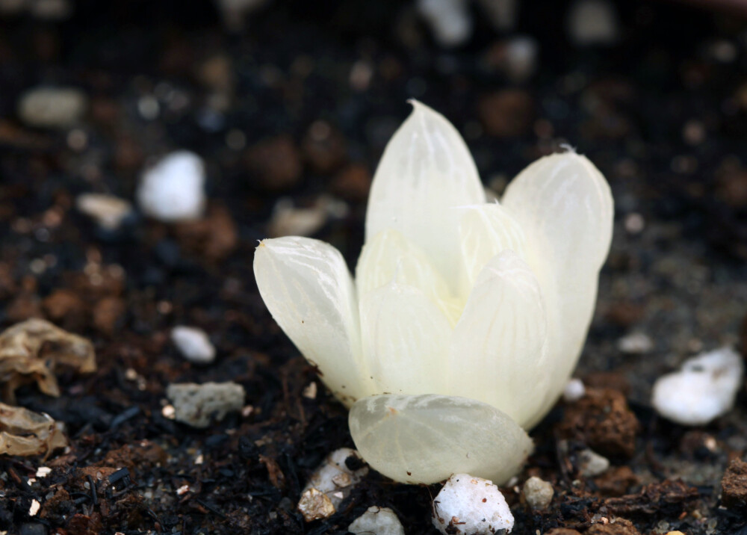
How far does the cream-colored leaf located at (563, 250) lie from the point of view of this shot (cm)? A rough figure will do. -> approx. 6 cm
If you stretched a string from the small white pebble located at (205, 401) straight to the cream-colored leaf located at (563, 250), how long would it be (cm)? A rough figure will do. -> approx. 2 cm
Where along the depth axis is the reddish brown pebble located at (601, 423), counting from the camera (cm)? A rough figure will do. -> approx. 7 cm
